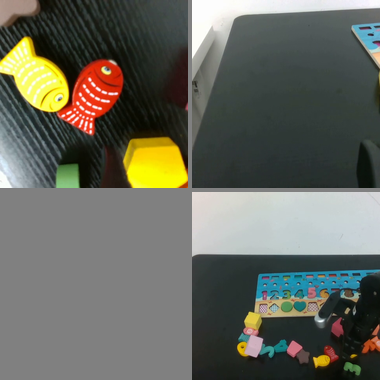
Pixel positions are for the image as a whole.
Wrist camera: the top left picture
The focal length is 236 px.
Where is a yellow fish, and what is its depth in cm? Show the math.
Position in the image: (35, 83)
Endpoints: (10, 50), (64, 105)
Span in pixels = √((64 − 10)² + (105 − 50)²) = 77 px
Real span ≈ 4.1 cm
Depth = focal length × real span ÷ span in pixels = 236 × 4.1 ÷ 77 = 12.6 cm
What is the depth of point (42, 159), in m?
0.148
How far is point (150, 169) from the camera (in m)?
0.129
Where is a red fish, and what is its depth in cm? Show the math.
Position in the image: (94, 94)
Endpoints: (75, 126), (112, 62)
Span in pixels = √((112 − 75)² + (126 − 62)²) = 74 px
Real span ≈ 4.0 cm
Depth = focal length × real span ÷ span in pixels = 236 × 4.0 ÷ 74 = 12.8 cm
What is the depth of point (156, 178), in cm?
12.9
